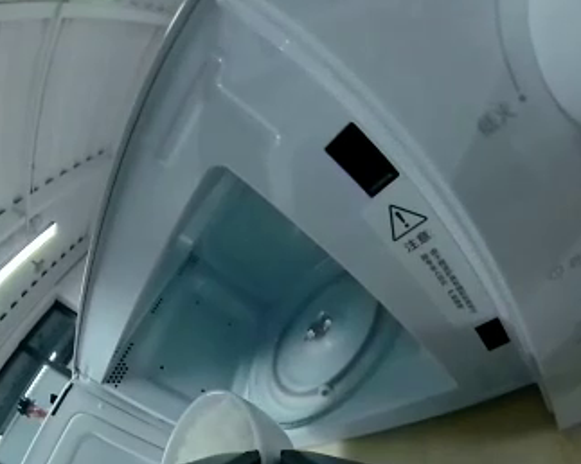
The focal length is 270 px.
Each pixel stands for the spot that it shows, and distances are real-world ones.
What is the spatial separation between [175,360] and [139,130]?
30.6 centimetres

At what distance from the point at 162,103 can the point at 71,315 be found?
5.235m

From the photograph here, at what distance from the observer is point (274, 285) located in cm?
46.4

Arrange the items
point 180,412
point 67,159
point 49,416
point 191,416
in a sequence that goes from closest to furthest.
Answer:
point 191,416 → point 49,416 → point 180,412 → point 67,159

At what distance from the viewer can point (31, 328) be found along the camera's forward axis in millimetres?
3047

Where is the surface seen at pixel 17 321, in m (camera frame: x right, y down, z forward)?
(-3.975, 0.969, 2.741)

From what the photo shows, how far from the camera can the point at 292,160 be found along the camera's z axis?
0.095m

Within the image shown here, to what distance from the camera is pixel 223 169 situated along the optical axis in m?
0.102

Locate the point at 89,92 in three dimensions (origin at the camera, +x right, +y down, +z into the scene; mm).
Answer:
(-2022, -1607, 2484)

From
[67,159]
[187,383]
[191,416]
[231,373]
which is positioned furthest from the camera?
[67,159]

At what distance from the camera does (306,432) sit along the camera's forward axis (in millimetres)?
205

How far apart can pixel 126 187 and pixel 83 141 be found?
3852mm

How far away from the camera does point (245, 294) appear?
469 mm

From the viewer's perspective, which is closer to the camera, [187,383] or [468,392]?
[468,392]

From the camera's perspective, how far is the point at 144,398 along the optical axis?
24.2 cm

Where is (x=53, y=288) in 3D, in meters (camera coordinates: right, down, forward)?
(-3.816, 0.649, 3.462)

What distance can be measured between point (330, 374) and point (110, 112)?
400.2 centimetres

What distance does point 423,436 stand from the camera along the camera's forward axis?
16.3 centimetres

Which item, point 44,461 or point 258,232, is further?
point 258,232

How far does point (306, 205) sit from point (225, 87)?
0.048 m

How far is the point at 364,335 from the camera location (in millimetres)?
239

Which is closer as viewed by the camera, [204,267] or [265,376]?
[265,376]

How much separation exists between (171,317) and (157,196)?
0.302m
